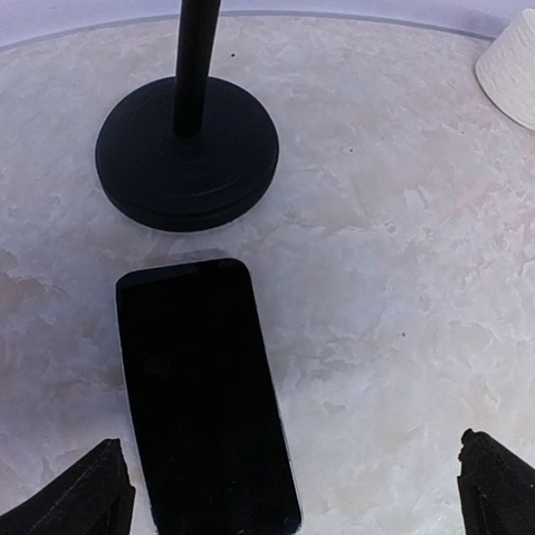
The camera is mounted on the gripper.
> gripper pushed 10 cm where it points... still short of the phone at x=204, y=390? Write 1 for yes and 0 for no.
0
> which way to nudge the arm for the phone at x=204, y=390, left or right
left
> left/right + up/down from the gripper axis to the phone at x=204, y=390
left 4.1 cm, then down 4.3 cm
